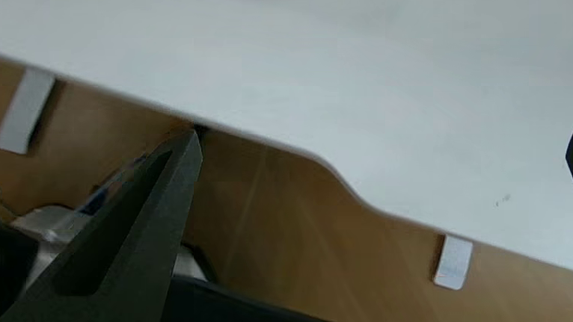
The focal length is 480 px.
[request] I'd like the distance from the camera to the surface at (376, 265). (in centimeters)
[reply] The surface at (376, 265) sits about 113.1cm away.
[request] How far is the surface at (419, 2) located from the surface at (242, 234)? (in centimeters)
[reply] Around 89.7cm, point to point.
[request] depth of the surface at (59, 178)
(in centimeters)
[reply] 126.4cm from the camera.
[request] Let me know the depth of the surface at (242, 234). (in centimeters)
[reply] The surface at (242, 234) sits about 118.3cm away.
[request] From this vantage point, how far off is the surface at (408, 201)? (in centimeters)
[reply] 31.8cm, roughly.
